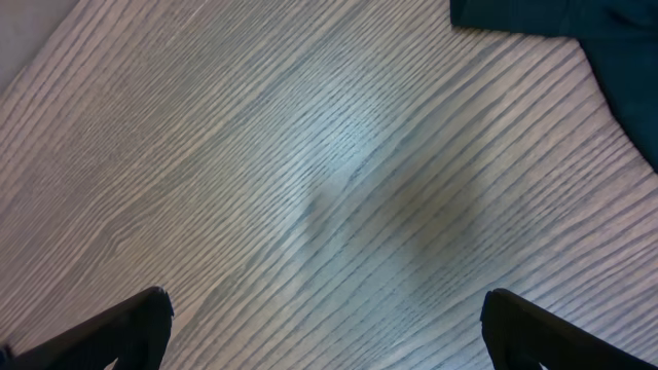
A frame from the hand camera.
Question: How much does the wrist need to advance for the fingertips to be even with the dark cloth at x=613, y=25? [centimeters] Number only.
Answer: 16.0

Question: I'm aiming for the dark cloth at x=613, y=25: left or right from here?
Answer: right

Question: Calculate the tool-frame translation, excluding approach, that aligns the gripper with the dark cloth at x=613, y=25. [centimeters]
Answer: right by 18.0, up by 7.5

